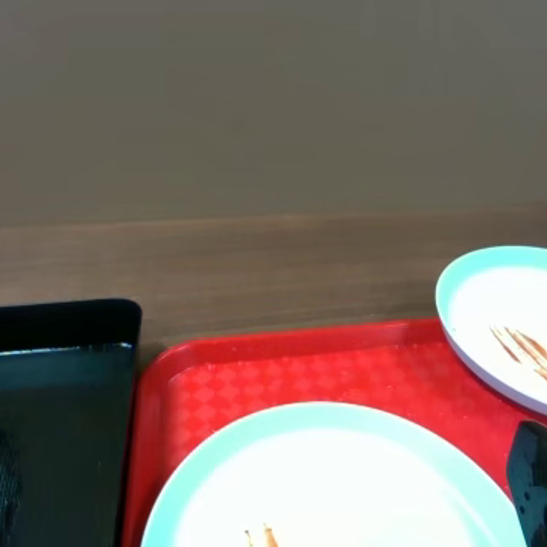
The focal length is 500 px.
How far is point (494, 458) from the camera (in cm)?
29.7
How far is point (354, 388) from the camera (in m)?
0.350
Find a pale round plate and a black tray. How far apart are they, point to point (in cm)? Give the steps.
Pale round plate: pixel (328, 471), depth ≈ 28.6 cm
Black tray: pixel (38, 359), depth ≈ 37.8 cm
Gap in the image plane ≈ 21.7 cm
Depth gap = 37.8 - 28.6 = 9.2 cm
Total distance = √(gap in the image plane² + depth gap²) = √(21.7² + 9.2²) = 23.6 cm
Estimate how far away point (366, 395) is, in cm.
34.4
